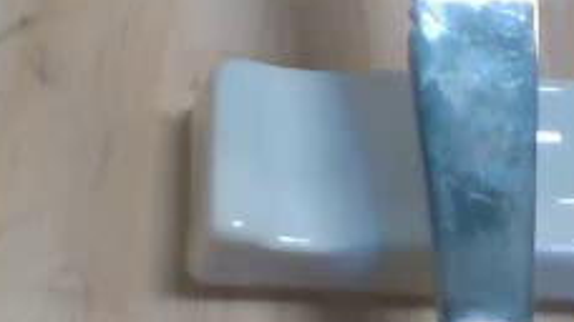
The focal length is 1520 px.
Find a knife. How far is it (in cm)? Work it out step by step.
Pixel: (474, 33)
Opposite edges: (411, 54), (534, 54)
Span in pixels = 534 - 411 = 123 px
Physical span ≈ 1.5 cm
Depth = focal length · physical span / span in pixels = 1520 · 1.5 / 123 = 18.5 cm
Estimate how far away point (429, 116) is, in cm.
18.9
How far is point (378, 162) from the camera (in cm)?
22.6
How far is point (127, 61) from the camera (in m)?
0.249
